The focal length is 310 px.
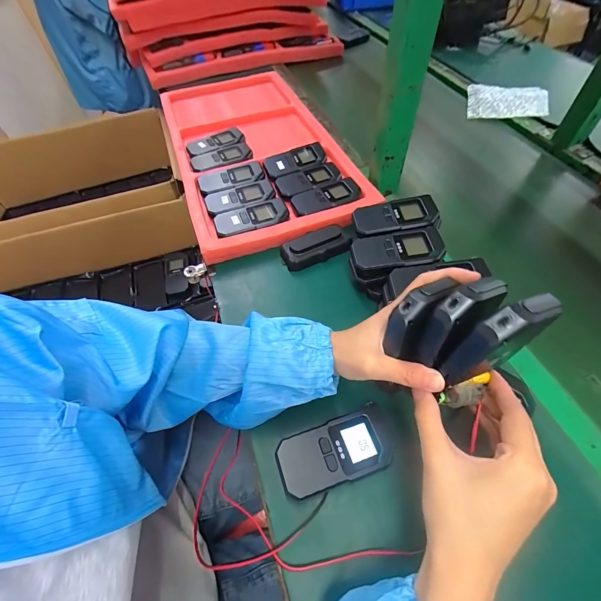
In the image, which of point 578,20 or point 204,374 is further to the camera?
point 578,20

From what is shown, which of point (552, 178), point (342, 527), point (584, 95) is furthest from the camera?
point (552, 178)

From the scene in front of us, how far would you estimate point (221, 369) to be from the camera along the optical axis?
325mm

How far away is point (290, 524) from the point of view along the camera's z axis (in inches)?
11.36

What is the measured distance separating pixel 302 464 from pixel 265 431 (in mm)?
60

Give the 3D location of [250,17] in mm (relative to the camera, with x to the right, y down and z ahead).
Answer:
(-133, -763, 837)

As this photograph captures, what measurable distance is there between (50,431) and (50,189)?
103.8 centimetres

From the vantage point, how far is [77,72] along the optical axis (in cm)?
128.5

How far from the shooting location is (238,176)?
1.808 ft

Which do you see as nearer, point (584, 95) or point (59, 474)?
point (59, 474)

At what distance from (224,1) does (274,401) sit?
1005 mm

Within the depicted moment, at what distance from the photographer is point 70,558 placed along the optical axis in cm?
21.7

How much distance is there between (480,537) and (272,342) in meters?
0.208

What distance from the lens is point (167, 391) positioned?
352 millimetres

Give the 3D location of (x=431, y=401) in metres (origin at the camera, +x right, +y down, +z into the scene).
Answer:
(0.107, 0.082, 0.252)

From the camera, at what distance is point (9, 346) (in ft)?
0.707

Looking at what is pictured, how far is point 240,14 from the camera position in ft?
2.693

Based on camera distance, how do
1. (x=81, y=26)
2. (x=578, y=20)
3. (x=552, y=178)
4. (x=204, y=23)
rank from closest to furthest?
1. (x=552, y=178)
2. (x=204, y=23)
3. (x=81, y=26)
4. (x=578, y=20)

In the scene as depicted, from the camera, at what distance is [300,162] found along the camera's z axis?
1.846 feet

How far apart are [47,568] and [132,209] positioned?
1.957 feet

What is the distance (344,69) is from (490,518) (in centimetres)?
106.1

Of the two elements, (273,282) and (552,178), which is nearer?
(273,282)

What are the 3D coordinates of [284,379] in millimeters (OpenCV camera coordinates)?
(-15, 72, 283)
